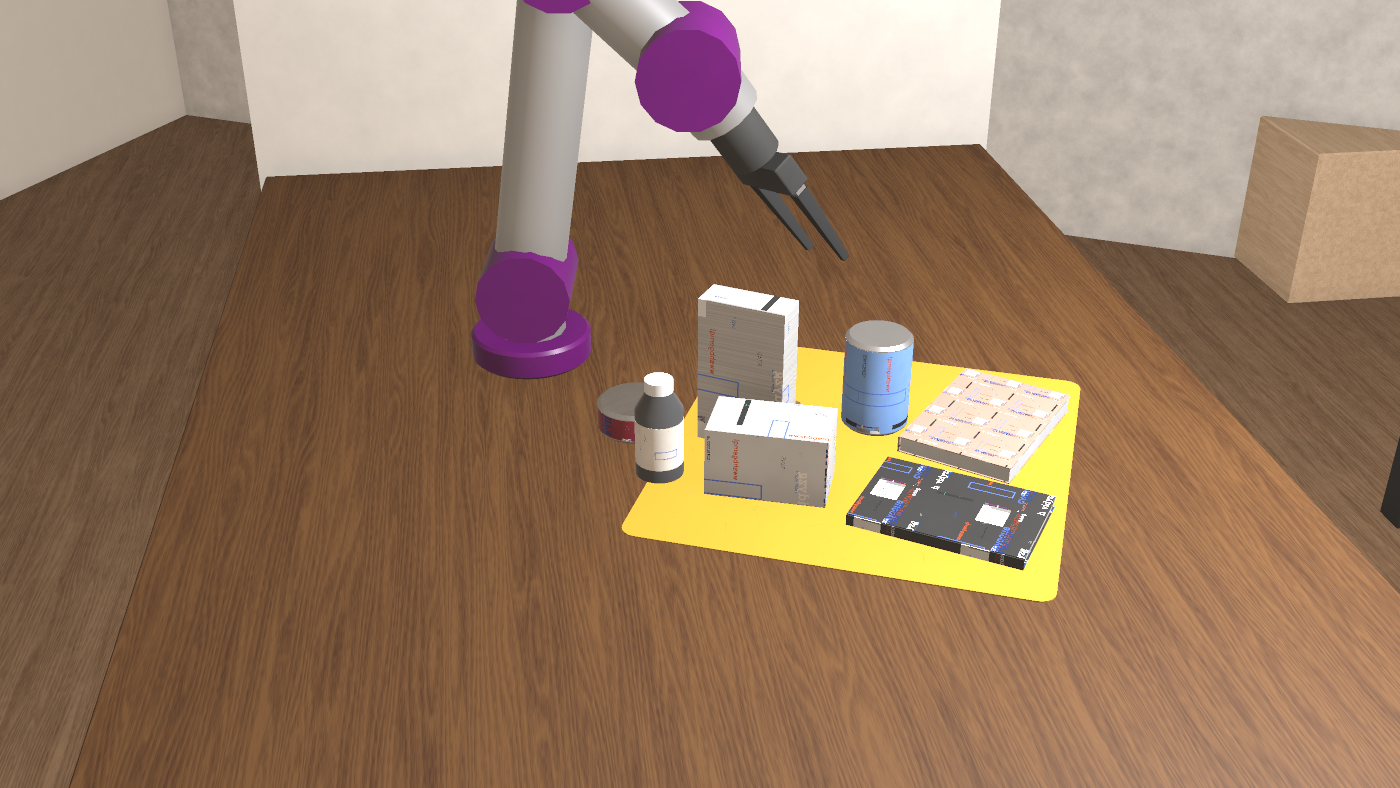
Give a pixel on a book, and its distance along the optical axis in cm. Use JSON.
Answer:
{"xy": [953, 512], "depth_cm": 148.1}

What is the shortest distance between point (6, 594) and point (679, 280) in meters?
1.41

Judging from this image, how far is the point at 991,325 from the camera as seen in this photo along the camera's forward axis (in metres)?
1.89

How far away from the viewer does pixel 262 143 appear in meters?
2.33

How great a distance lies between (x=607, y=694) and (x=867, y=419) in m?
0.51

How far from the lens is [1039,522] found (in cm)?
146.6

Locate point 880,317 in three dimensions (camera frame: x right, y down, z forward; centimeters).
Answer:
(23.2, -9.8, 190.8)

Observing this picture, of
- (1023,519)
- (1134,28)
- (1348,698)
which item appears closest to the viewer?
(1348,698)

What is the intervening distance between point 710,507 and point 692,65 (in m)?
0.45

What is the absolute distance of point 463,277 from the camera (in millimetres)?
2015

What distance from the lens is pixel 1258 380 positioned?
330.2 cm

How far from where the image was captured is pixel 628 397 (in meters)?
1.65

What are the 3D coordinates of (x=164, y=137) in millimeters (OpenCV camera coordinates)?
(-1705, -816, 4729)

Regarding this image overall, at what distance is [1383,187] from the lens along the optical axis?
11.591ft

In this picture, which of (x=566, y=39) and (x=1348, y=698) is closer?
(x=1348, y=698)

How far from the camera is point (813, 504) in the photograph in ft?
4.96

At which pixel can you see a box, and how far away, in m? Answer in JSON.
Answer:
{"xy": [770, 451], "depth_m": 1.492}

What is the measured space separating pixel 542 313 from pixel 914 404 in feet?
1.45
